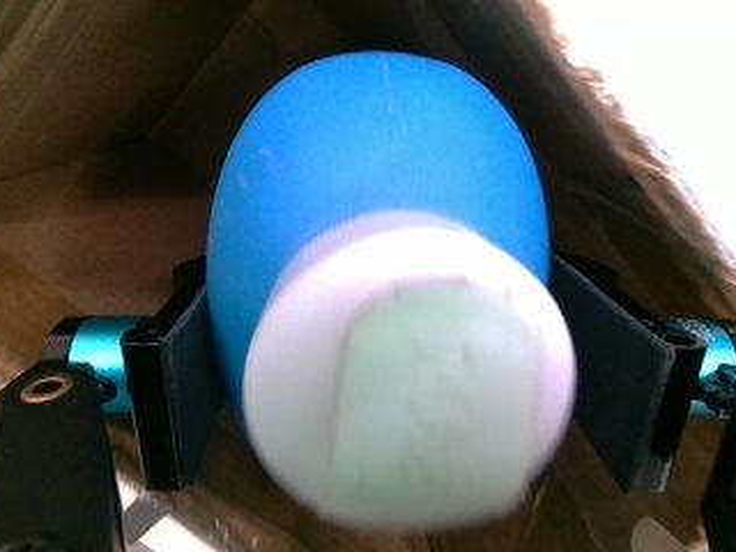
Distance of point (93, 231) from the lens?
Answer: About 12.2 cm.
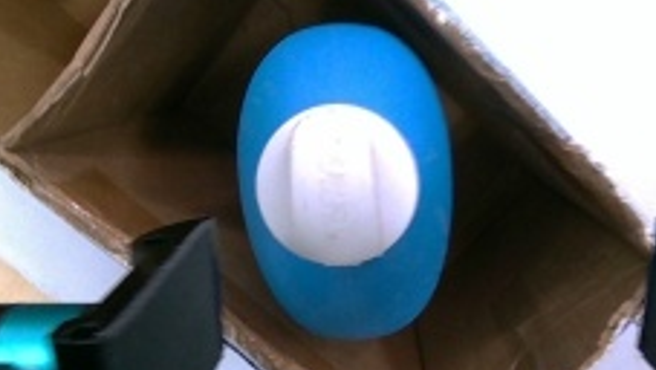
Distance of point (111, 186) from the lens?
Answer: About 18.3 cm.
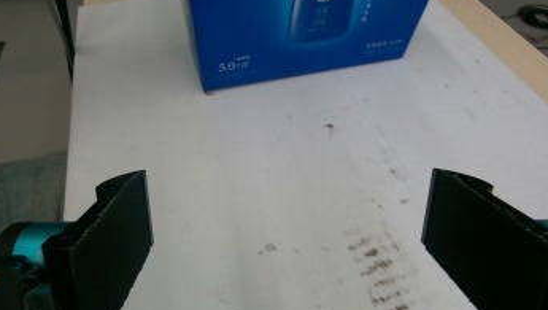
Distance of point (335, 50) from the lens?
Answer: About 38.9 cm.
